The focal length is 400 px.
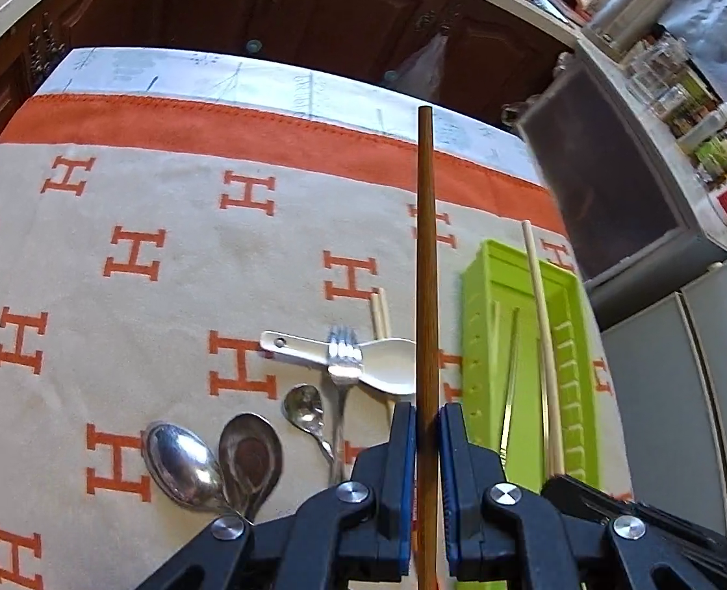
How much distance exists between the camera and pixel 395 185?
1.285 ft

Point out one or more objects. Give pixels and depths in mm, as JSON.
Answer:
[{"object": "brown chopstick", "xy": [425, 264], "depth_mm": 134}, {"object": "fork", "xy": [342, 359], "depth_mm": 276}, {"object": "cloth", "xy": [96, 264], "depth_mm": 254}, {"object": "white spoon", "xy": [386, 363], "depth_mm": 286}]

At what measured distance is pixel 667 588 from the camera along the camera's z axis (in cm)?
4.1

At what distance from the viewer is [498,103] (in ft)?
3.346

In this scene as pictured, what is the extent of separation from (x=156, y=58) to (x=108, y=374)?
38.4cm

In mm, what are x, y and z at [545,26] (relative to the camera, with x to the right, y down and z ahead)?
(435, -704, 776)

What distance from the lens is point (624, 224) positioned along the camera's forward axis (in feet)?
2.234

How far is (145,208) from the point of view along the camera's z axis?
0.289 m

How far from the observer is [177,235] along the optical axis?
0.289 m

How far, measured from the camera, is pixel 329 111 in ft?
1.379

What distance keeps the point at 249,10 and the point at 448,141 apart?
0.666 m

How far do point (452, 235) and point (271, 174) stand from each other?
0.605 ft

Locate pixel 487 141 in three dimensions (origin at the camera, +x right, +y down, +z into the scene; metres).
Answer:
(0.168, -0.218, 0.510)

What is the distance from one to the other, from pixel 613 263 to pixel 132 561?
873 millimetres

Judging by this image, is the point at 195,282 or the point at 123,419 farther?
the point at 195,282

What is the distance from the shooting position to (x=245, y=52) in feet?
2.738

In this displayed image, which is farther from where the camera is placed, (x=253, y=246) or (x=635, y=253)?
(x=635, y=253)

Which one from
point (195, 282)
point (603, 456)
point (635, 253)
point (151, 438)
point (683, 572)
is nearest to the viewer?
point (683, 572)
